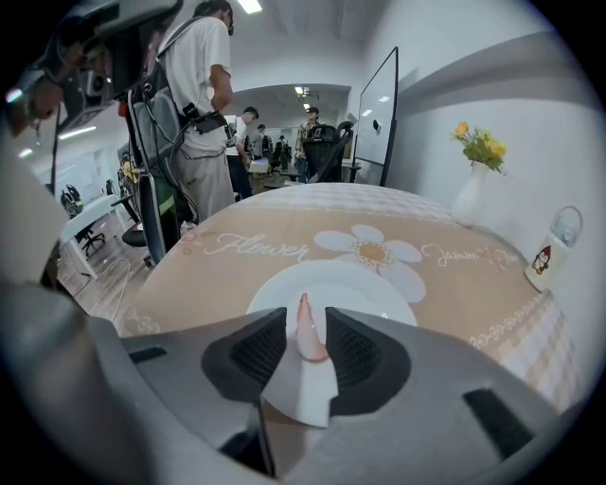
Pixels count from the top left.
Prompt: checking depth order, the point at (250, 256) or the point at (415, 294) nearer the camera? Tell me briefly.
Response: The point at (415, 294) is nearer.

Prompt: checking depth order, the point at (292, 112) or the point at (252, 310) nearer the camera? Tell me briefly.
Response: The point at (252, 310) is nearer.

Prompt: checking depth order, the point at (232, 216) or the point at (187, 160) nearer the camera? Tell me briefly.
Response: The point at (232, 216) is nearer.

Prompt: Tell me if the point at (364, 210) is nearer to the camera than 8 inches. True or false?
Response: False.

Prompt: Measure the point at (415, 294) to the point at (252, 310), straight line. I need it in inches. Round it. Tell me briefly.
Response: Just about 7 inches.

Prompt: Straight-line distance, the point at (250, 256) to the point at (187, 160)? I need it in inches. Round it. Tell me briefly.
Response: About 20 inches, straight-line.

